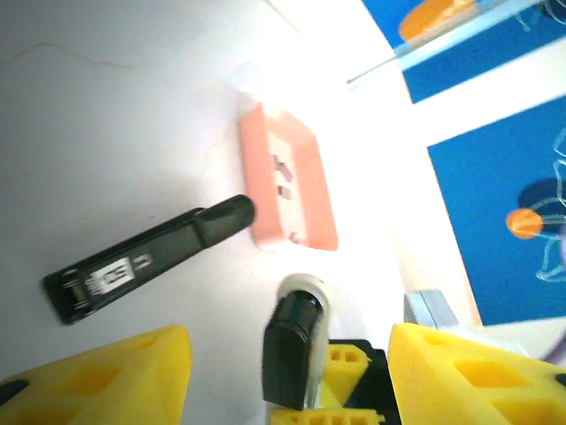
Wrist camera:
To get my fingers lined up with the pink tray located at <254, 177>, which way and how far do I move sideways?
Left by 3.6 cm.
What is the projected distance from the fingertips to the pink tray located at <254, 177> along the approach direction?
29.1 cm.
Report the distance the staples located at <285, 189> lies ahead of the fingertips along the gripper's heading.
34.8 cm.
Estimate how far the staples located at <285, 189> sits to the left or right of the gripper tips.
Left by 0.2 cm.
